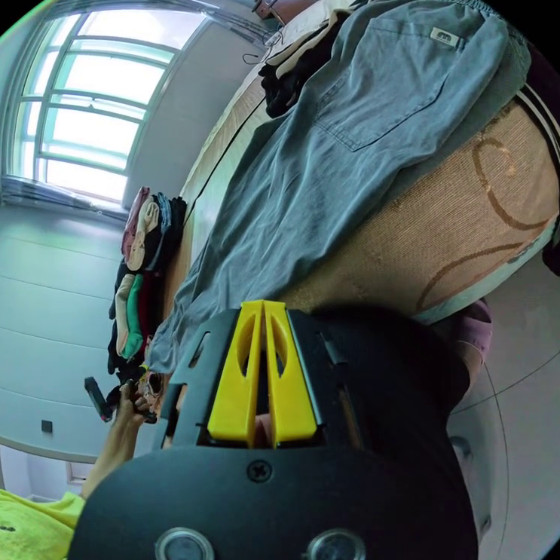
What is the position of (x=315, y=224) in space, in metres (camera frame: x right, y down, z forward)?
(0.037, -0.058, 0.219)

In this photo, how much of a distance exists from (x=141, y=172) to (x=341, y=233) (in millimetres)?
2745

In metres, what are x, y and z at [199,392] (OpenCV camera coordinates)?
(-0.028, 0.038, 0.063)

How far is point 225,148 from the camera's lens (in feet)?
2.639

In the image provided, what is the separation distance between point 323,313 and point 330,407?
181mm

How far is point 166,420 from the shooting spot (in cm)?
5.3

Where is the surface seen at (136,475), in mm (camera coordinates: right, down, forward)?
(-38, 49, 31)

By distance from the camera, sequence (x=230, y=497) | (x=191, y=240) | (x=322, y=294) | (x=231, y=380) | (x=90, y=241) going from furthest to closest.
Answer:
(x=90, y=241), (x=191, y=240), (x=322, y=294), (x=231, y=380), (x=230, y=497)

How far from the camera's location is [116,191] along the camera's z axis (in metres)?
2.122

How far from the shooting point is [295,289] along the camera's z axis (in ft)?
0.803

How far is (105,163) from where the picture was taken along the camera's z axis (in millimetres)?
1851

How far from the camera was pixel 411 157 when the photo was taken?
13.6 centimetres

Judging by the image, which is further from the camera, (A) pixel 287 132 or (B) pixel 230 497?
(A) pixel 287 132

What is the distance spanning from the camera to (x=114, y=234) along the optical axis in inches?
87.79

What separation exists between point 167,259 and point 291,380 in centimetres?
121.2

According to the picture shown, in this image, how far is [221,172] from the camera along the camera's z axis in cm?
73.1

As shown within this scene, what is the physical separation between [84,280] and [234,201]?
2408 mm

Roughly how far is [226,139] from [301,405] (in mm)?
1102

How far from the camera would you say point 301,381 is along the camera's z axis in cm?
7.0

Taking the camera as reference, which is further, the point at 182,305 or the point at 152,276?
the point at 152,276

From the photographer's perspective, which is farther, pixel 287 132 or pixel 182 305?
pixel 182 305

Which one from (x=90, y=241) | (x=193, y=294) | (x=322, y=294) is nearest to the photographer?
(x=322, y=294)

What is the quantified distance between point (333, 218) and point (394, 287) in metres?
0.096
